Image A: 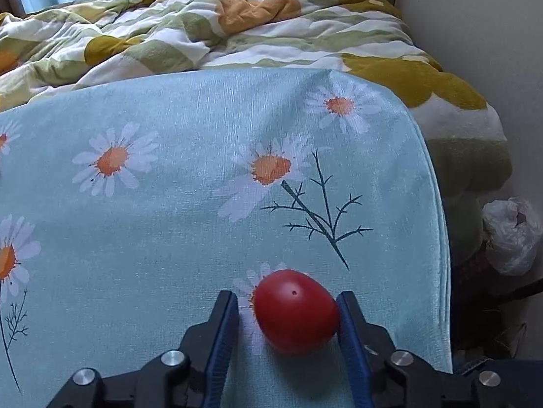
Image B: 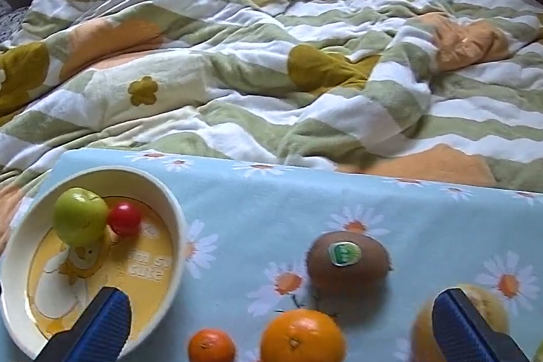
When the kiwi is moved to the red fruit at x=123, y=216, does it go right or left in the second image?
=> Left.
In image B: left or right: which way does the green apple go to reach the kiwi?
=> Right.
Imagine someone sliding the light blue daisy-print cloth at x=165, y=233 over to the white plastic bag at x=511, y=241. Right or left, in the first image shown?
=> Right.
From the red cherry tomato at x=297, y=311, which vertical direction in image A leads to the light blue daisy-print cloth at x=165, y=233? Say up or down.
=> Up.
